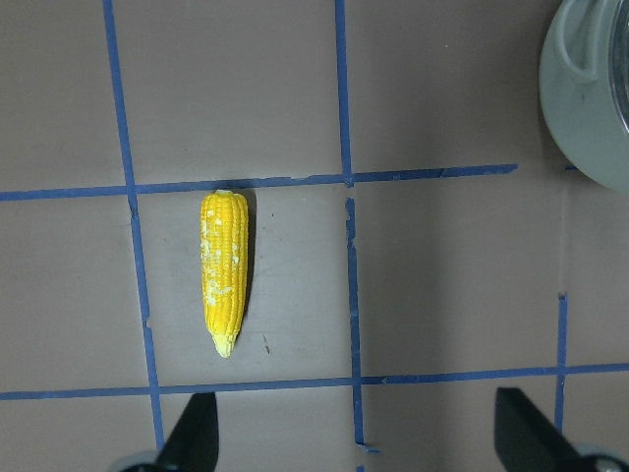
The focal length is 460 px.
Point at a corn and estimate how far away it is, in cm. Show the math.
Position in the image: (223, 208)
Edges: (224, 191), (224, 357)
Size in the image = 357 − 191 = 166 px
Physical size ≈ 18.2 cm
Distance from the camera = focal length × physical size ÷ size in the image = 460 × 18.2 ÷ 166 = 50.4 cm
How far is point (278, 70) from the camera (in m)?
0.476
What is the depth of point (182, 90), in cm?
48.0
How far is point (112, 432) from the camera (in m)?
0.546
